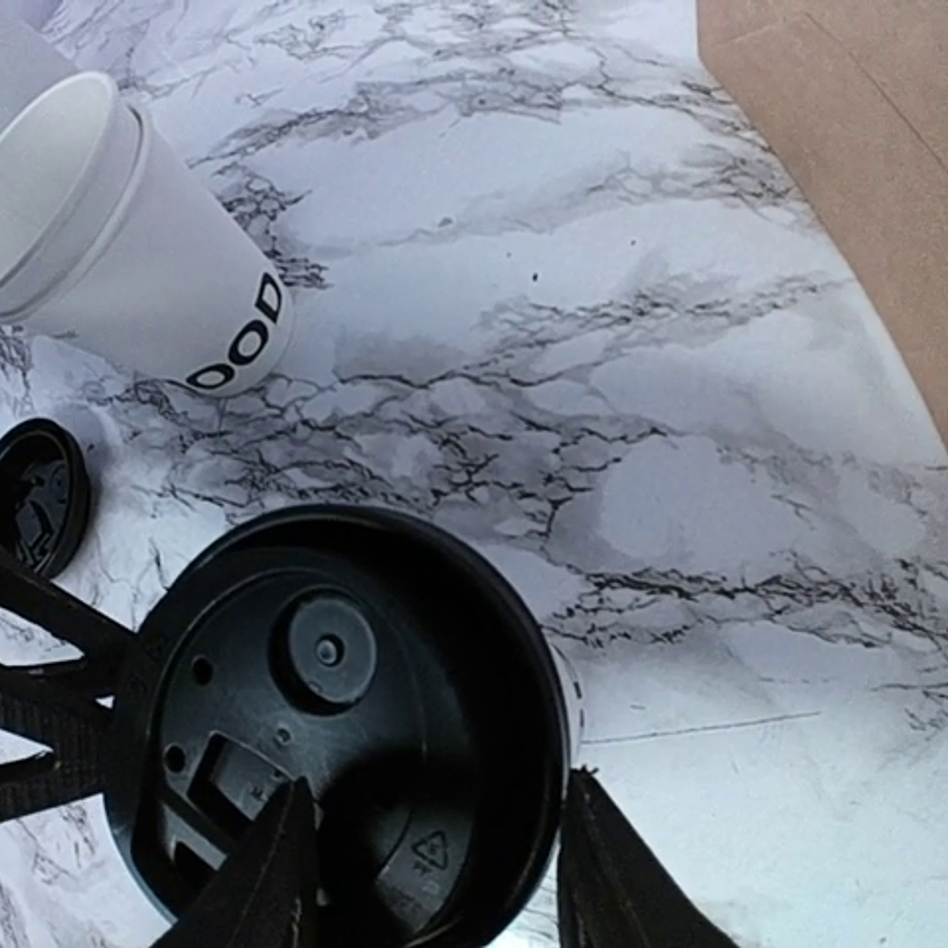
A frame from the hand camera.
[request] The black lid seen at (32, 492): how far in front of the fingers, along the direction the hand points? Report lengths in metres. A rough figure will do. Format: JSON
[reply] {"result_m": 0.22}
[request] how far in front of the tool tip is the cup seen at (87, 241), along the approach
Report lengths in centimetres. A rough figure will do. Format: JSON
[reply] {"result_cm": 12}
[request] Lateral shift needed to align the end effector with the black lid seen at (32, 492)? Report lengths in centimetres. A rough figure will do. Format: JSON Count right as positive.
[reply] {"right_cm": -21}
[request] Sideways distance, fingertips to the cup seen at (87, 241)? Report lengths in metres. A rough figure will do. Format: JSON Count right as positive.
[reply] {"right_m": -0.10}
